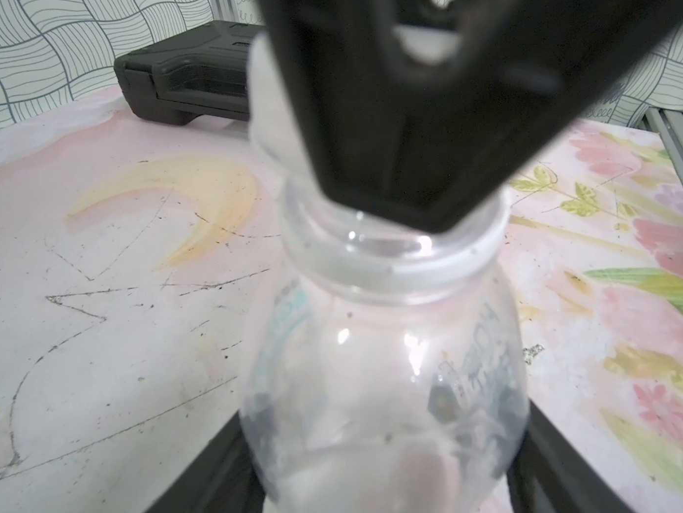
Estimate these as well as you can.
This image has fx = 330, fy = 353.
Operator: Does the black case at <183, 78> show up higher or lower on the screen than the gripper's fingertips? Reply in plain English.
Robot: The black case at <183, 78> is higher in the 2D image.
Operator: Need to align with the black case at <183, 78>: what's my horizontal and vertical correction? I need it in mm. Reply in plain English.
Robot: You point straight at the black case at <183, 78> after moving 223 mm left and 54 mm up.
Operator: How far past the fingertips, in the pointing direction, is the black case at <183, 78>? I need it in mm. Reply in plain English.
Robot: Looking down the gripper's axis, the fingertips are behind the black case at <183, 78> by 330 mm.
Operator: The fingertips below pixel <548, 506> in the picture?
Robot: No.
